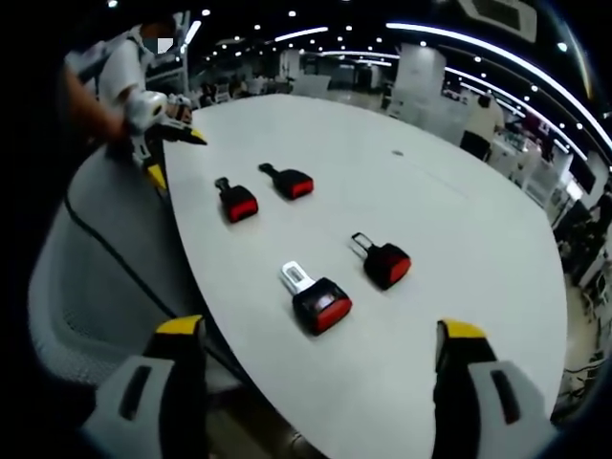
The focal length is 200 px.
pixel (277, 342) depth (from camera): 18.0 cm
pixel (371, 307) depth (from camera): 21.3 cm
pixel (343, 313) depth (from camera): 19.6 cm
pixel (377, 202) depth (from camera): 35.5 cm
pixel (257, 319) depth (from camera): 19.6 cm
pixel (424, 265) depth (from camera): 25.7 cm
